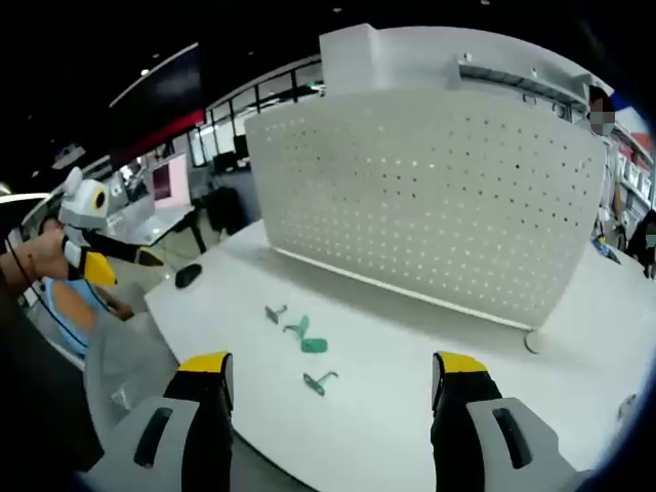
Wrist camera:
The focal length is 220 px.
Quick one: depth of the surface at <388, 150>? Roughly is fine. About 30 centimeters.
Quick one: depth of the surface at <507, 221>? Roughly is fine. About 24 centimeters.
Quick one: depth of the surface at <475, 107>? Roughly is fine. About 19 centimeters.
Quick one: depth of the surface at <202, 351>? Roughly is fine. About 33 centimeters.
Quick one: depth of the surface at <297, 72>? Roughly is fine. About 291 centimeters.
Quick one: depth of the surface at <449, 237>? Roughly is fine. About 31 centimeters.
